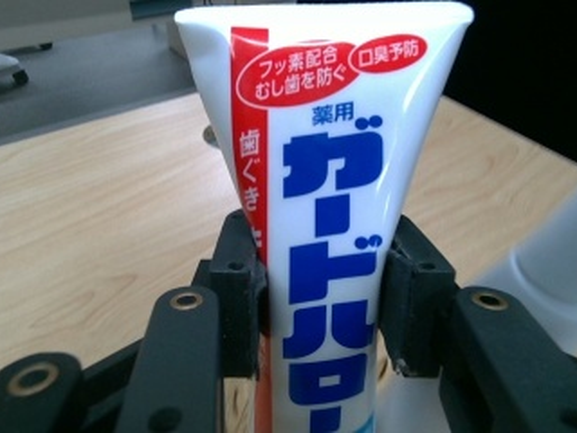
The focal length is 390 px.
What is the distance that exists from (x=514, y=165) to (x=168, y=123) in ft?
1.053

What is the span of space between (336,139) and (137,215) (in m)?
0.232

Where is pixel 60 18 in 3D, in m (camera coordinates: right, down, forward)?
(-0.626, -0.542, 1.040)

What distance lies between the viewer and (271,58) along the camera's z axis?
69 millimetres

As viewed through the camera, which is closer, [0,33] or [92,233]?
[92,233]

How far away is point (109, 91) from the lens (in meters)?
1.459

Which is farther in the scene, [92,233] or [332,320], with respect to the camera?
[92,233]

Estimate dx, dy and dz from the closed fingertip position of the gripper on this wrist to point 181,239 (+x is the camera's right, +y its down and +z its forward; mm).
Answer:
(-78, 8, 150)

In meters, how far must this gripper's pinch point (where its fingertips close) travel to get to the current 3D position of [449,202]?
0.239

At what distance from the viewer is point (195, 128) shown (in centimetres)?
36.1

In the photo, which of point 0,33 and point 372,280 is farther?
point 0,33

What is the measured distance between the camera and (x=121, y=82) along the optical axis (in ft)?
4.960

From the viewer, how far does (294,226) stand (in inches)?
3.15

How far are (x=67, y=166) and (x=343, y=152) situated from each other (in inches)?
11.73

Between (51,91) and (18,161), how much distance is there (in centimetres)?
136.5

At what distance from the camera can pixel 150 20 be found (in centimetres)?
119.6

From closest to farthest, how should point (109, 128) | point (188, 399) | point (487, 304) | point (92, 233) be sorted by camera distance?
point (188, 399)
point (487, 304)
point (92, 233)
point (109, 128)

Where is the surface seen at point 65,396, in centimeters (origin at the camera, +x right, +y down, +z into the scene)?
(-3.1, 2.5, 5.2)

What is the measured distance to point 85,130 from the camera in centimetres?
34.2

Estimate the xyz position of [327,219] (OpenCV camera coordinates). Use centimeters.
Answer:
(0.8, 0.1, 8.0)

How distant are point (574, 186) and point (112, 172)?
1.286 ft

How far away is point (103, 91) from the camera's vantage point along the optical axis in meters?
1.455

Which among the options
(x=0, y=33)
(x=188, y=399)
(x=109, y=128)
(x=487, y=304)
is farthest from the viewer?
(x=0, y=33)

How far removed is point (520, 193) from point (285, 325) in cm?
31.8

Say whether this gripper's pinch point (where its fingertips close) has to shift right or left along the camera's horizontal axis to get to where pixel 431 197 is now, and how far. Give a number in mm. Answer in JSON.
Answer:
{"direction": "right", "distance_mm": 110}

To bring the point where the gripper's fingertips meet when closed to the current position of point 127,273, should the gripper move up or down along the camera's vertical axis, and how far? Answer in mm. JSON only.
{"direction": "down", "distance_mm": 28}

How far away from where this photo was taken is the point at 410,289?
77mm
